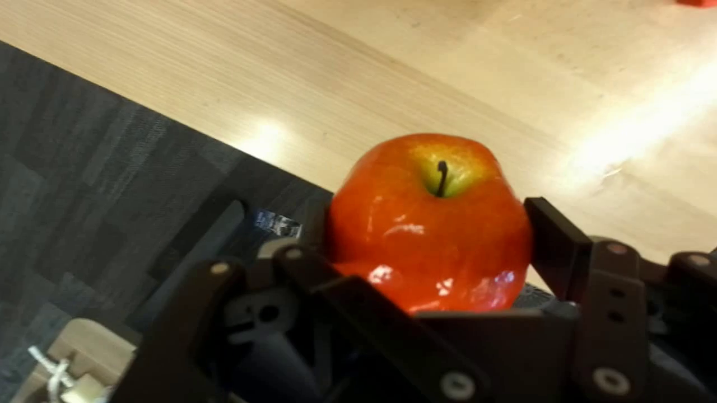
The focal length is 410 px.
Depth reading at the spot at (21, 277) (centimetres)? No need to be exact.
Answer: Maybe 182 cm.
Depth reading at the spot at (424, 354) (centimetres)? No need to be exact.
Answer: Maybe 7 cm.
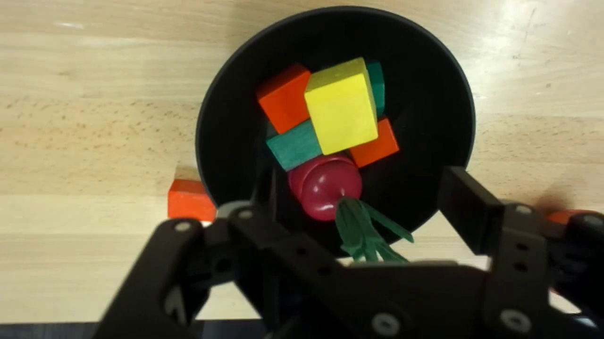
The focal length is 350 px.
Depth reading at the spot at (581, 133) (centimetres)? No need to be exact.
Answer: Maybe 29 cm.
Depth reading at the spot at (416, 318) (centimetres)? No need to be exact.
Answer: Maybe 8 cm.
